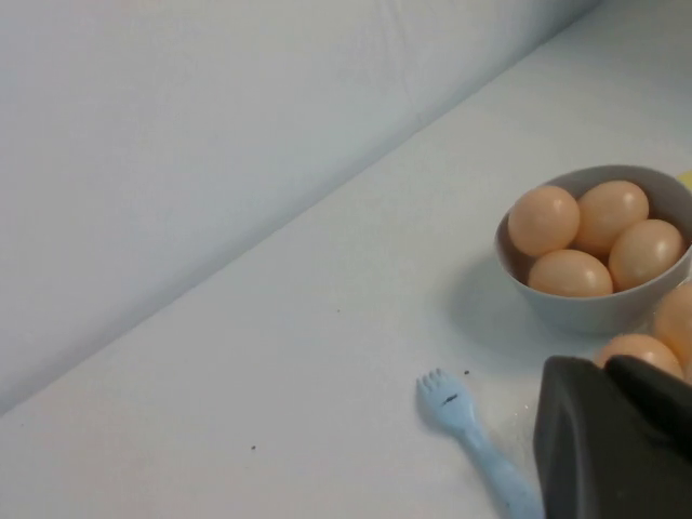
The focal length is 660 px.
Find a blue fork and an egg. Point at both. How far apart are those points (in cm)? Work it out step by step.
Blue fork: pixel (448, 399), depth ≈ 41.8 cm
Egg: pixel (544, 216), depth ≈ 41.1 cm
Offset in the image plane ≈ 13.0 cm
Depth offset = 41.8 − 41.1 = 0.7 cm
Distance = √(offset in the image plane² + depth offset²) = √(13.0² + 0.7²) = 13.0 cm
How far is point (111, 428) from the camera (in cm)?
55.6
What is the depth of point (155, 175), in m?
0.583
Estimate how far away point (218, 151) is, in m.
0.599
